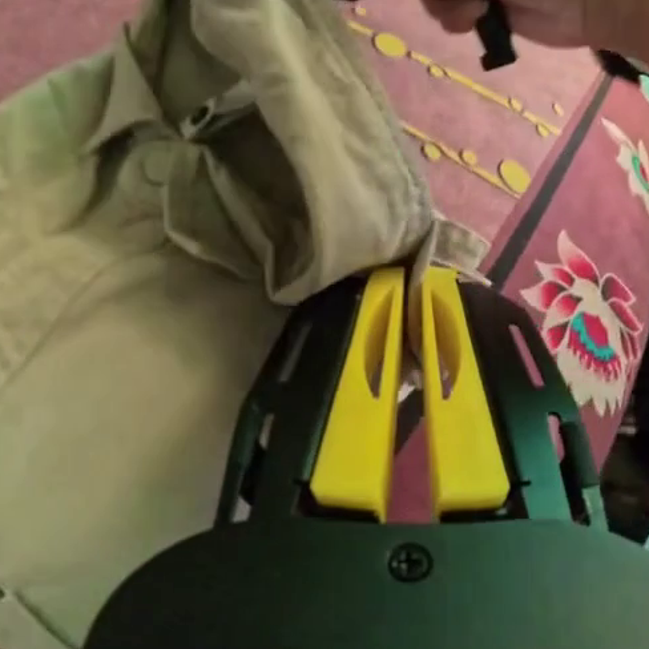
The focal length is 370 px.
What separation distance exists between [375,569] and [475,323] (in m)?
0.065

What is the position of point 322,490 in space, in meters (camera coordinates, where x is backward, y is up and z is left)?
(-0.068, -0.031, 0.001)

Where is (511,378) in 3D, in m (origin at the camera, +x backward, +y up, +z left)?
(-0.078, -0.013, -0.042)

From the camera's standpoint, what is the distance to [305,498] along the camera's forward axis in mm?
69

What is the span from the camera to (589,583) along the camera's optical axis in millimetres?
39

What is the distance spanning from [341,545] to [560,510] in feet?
0.127

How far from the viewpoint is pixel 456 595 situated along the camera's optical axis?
44 millimetres

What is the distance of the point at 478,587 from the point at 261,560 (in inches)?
1.27

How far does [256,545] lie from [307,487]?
0.017 metres

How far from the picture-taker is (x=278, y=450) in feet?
0.245

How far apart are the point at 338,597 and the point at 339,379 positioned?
4.8 centimetres

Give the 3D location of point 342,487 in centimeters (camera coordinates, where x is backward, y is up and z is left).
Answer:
(-6.7, -3.0, -0.2)

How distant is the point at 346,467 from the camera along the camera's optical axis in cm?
7.0

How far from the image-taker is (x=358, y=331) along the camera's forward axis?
9.6 cm

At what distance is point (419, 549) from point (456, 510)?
0.047 ft

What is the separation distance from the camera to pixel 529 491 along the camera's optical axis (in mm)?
58

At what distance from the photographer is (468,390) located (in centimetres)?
7.7

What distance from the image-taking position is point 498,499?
0.196 ft
